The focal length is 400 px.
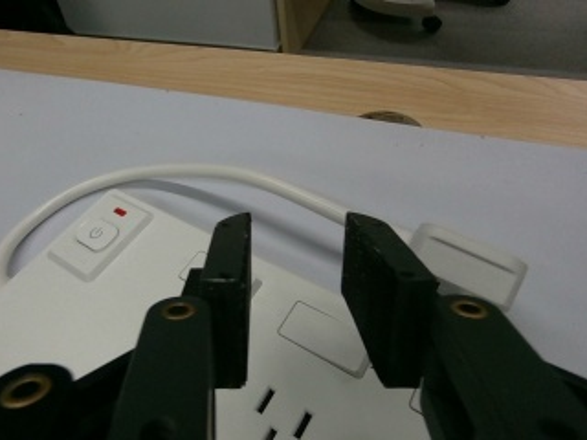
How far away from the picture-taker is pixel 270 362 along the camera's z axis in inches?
4.90

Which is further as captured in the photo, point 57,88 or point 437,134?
point 57,88

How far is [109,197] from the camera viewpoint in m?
0.174

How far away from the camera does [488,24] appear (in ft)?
5.177

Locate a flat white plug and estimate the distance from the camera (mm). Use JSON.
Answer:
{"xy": [470, 266], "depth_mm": 132}

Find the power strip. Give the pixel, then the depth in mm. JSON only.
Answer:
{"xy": [98, 308], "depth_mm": 140}

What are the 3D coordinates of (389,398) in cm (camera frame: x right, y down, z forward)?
(2.7, 5.1, 11.6)

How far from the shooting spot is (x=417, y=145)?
22.1 centimetres

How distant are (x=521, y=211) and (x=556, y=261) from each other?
0.090 feet

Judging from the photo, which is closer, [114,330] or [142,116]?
[114,330]

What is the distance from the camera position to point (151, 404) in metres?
0.049

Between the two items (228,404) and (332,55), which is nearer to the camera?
(228,404)

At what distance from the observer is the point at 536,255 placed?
0.173m

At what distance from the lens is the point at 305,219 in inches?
7.63

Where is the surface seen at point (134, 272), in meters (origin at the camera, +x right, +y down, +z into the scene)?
(-0.061, 0.020, 0.149)

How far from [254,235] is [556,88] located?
0.767 ft

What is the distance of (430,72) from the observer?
0.304m

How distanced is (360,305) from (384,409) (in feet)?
0.134

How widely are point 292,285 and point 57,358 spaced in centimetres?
8.4
